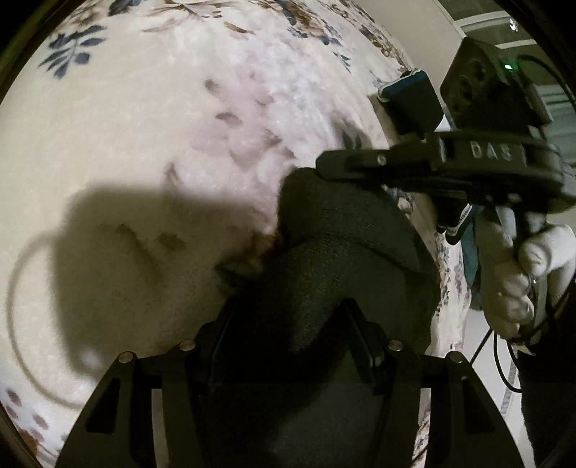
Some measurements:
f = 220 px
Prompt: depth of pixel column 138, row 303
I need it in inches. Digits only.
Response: 3.3

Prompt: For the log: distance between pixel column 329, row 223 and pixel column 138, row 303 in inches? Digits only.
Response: 4.4

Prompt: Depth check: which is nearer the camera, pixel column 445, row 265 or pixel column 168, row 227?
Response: pixel column 168, row 227

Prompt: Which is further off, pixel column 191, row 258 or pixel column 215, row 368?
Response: pixel column 191, row 258

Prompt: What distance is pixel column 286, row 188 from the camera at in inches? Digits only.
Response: 5.8

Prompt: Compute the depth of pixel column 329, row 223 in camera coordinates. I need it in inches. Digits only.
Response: 5.1

